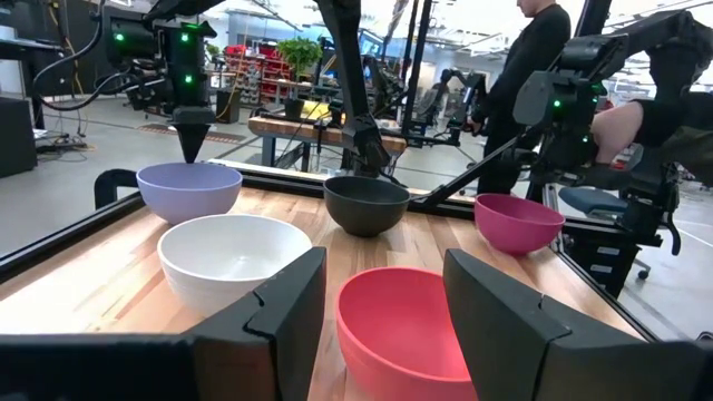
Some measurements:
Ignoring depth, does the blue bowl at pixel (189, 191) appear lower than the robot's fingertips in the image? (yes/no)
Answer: No.
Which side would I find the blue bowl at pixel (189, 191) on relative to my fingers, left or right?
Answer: Left.
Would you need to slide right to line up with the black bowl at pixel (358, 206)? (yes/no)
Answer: No.
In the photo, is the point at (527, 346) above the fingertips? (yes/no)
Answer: No.
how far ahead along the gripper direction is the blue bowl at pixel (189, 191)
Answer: I'd say 0.358 meters.
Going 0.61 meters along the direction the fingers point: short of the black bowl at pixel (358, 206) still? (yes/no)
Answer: No.
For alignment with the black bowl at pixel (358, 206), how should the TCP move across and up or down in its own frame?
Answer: It's 0.013 meters left and 0.139 meters down in the gripper's frame.
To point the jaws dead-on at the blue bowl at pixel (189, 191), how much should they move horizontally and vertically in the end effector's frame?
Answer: The sideways and vertical offset from the gripper's axis to the blue bowl at pixel (189, 191) is 0.236 meters left and 0.092 meters down.
